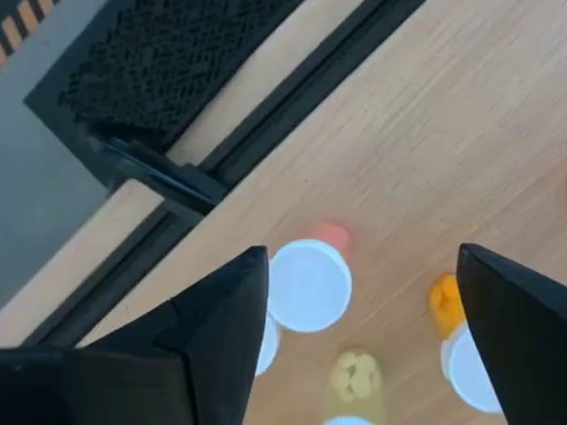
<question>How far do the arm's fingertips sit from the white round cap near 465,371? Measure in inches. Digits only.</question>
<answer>1.8</answer>
